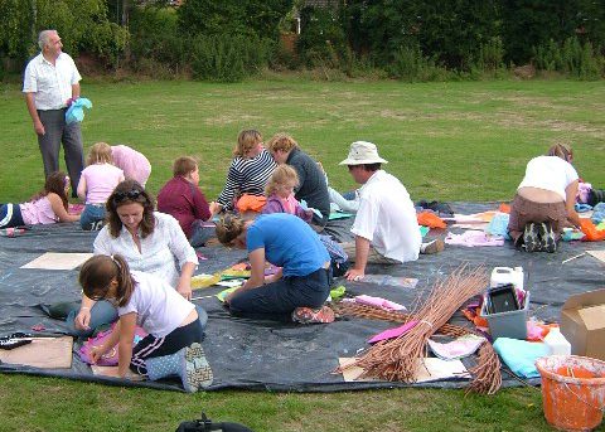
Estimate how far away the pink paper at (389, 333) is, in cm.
598.0
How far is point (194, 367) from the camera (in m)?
5.344
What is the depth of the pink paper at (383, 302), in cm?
673.0
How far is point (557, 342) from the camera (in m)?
5.426
